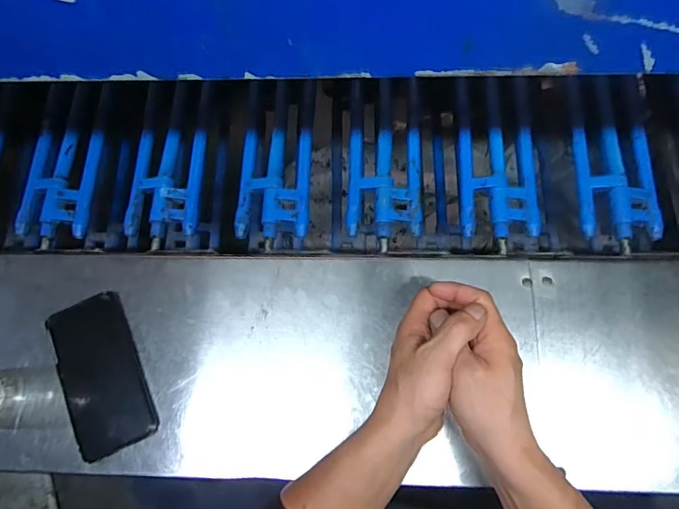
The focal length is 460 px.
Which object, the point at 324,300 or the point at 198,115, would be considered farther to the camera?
the point at 198,115

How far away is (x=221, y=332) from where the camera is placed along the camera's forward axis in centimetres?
50.6

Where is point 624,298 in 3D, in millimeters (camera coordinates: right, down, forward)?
(305, 48, 484)

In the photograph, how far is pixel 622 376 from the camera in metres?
0.46

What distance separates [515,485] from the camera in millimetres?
319

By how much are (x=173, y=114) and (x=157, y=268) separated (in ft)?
0.77

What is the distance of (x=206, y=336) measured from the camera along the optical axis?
50.8 centimetres

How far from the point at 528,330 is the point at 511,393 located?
0.557 ft

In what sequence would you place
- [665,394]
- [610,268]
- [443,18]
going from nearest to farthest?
[443,18] < [665,394] < [610,268]

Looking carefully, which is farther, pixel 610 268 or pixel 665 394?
pixel 610 268

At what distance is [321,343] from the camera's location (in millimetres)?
495

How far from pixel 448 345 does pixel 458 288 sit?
0.209 feet

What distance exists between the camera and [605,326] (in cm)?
47.7

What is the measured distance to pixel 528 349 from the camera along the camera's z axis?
47.5 cm

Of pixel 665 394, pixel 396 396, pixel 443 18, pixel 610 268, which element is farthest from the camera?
pixel 610 268

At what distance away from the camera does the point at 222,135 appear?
0.83 metres

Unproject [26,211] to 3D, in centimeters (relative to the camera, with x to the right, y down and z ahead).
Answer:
(-42.5, -5.8, 63.1)

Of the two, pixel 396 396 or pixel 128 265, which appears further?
pixel 128 265

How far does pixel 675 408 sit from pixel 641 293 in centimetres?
11.8

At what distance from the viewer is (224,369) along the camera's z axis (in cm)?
49.5

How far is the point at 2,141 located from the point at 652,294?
2.812 ft

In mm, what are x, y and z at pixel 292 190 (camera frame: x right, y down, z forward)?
(-60, -82, 589)

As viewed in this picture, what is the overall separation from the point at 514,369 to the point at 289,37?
0.924 feet
